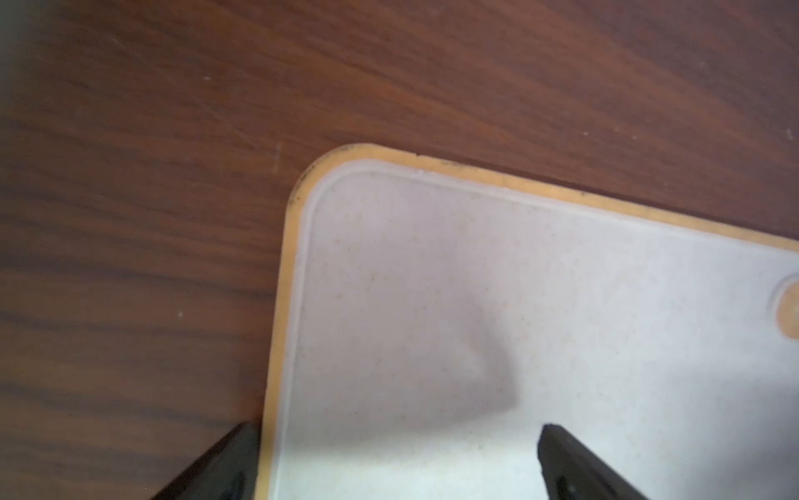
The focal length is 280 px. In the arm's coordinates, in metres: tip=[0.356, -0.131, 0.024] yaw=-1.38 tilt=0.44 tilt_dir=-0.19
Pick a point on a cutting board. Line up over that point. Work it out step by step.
Cutting board: at (489, 304)
Going straight down, the gripper lands at: (395, 409)
Error right in the image: about 0.035 m
Error up in the image: about 0.035 m
Image right, in the arm's axes = (cos(yaw), sin(yaw)) = (cos(-1.38), sin(-1.38)) = (0.190, -0.982)
Image up, in the arm's axes = (-sin(yaw), cos(yaw)) = (0.982, 0.190)
Move = error right * image right + error up * image up = 0.035 * (0.190, -0.982) + 0.035 * (0.982, 0.190) = (0.041, -0.028) m
Target = tip + move = (0.356, -0.131) + (0.041, -0.028) = (0.397, -0.159) m
Length of the move = sqrt(0.041^2 + (-0.028)^2) = 0.050 m
Lined up already (within 0.02 m)? 0.050 >= 0.02, so no
